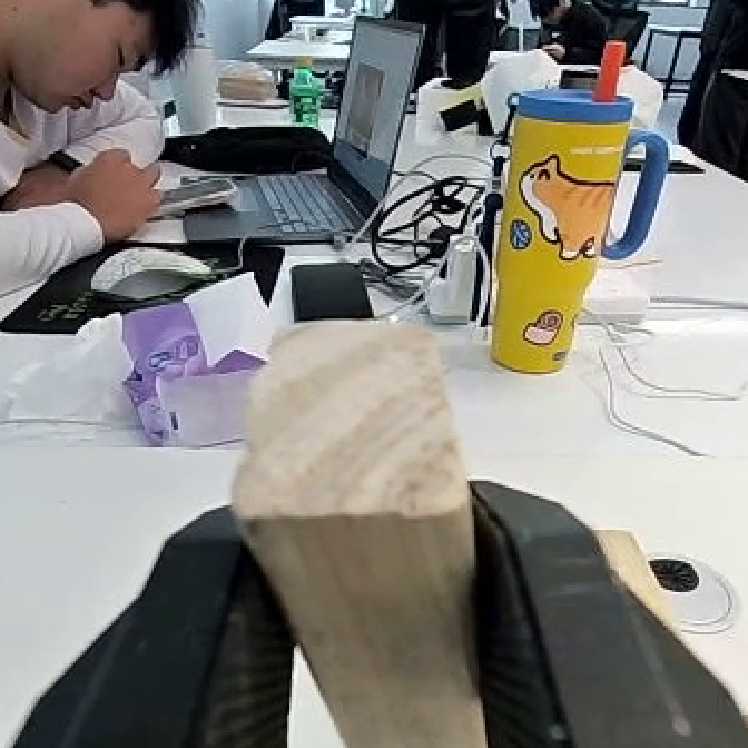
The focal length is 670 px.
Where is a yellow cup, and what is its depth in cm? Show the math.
Position in the image: (571, 134)
Opposite edges: (556, 370), (597, 101)
Size in pixels = sqrt((597 - 556)^2 + (370 - 101)^2) = 272 px
Real size ≈ 18.2 cm
Depth = focal length * real size / size in pixels = 670 * 18.2 / 272 = 44.8 cm
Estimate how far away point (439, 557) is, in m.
0.071
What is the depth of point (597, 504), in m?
0.387
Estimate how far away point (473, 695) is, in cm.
8.8
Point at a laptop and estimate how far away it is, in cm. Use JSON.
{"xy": [279, 210], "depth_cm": 83.3}
